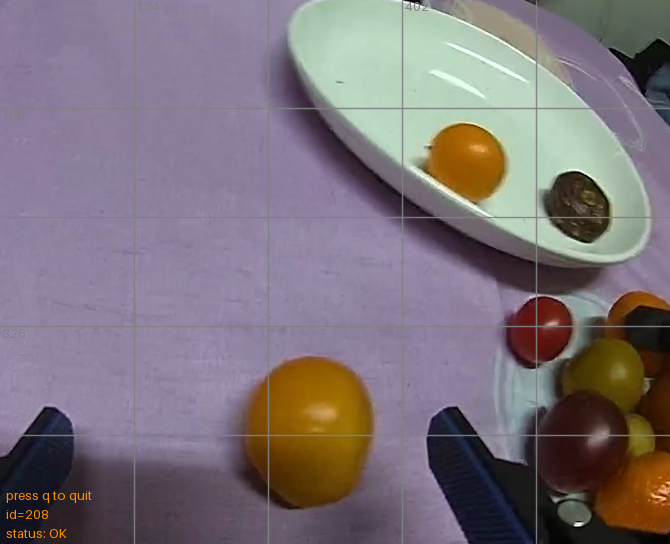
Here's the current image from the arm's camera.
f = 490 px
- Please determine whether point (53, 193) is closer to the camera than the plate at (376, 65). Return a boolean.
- True
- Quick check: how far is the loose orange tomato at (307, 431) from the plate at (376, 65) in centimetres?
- 26.5 centimeters.
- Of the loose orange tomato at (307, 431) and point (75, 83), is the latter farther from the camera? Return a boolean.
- True
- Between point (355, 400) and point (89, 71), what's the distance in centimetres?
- 20.1 centimeters.
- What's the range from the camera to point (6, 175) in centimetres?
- 15.6 centimeters.
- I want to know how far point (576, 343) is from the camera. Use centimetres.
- 22.5 centimeters.
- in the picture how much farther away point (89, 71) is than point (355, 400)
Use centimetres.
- 8.2 centimeters.
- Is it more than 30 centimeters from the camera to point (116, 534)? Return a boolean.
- False
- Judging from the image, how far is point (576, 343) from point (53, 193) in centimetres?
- 24.5 centimeters.
